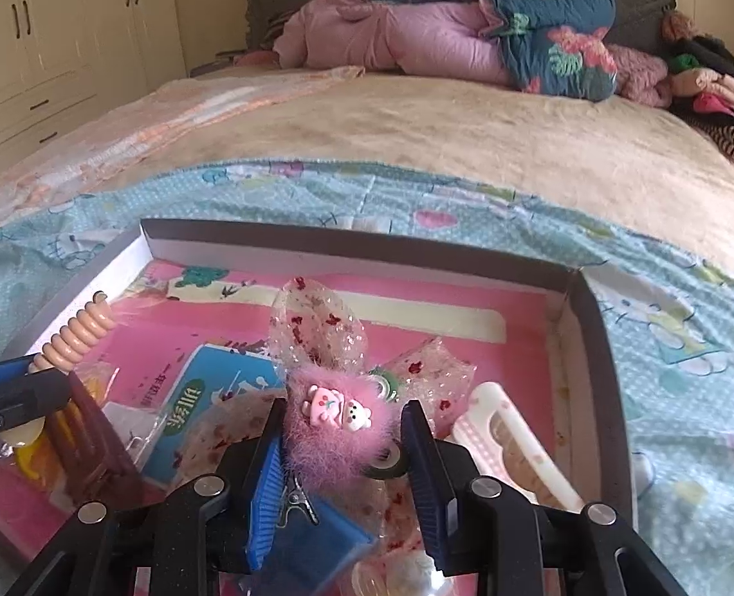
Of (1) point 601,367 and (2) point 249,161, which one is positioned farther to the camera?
(2) point 249,161

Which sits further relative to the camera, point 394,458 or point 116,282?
point 116,282

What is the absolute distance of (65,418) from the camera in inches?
5.02

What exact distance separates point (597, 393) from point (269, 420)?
0.138 m

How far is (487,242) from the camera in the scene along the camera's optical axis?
0.285 meters

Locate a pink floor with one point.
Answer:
[530,316]

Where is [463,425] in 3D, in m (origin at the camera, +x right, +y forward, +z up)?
(0.036, 0.138, -0.047)

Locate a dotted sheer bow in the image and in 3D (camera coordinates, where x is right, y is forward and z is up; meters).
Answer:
(318,323), at (-0.019, 0.151, -0.010)

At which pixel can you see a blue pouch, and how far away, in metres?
(311, 561), 0.096 metres

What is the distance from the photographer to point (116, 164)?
0.508m

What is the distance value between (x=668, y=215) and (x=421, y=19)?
0.869 meters

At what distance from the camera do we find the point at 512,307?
8.61 inches

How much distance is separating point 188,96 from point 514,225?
112.7 centimetres

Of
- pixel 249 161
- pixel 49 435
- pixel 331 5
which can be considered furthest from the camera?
pixel 331 5

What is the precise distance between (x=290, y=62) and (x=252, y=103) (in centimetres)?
74.6

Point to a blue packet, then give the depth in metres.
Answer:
[183,412], 0.170 metres

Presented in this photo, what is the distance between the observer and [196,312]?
22.8 centimetres

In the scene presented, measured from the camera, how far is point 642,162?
483 mm

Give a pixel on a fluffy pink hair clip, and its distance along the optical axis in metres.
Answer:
(333, 425), 0.098 metres

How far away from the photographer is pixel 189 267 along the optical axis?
26.6 cm

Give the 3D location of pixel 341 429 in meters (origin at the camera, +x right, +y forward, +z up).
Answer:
(-0.006, 0.099, -0.034)

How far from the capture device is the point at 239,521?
0.221ft
